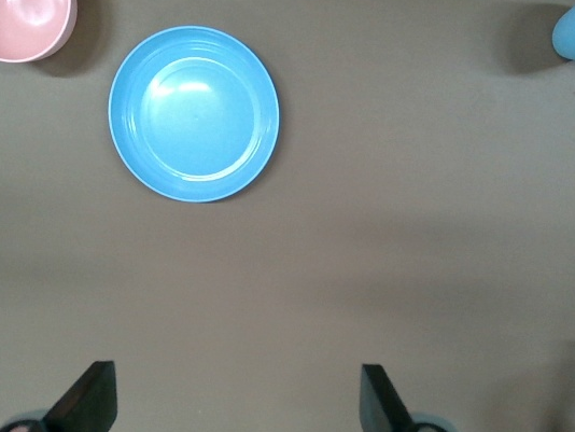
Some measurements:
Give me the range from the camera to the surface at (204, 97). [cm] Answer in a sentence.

The depth of the surface at (204, 97) is 49.0 cm.

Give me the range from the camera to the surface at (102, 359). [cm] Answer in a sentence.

The depth of the surface at (102, 359) is 56.5 cm.

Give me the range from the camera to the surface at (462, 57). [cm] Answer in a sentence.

The depth of the surface at (462, 57) is 49.5 cm.

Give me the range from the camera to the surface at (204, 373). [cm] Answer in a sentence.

The depth of the surface at (204, 373) is 57.1 cm.

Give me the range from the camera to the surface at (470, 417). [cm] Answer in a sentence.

The depth of the surface at (470, 417) is 59.4 cm.

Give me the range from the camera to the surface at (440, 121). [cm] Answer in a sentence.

The depth of the surface at (440, 121) is 50.9 cm.

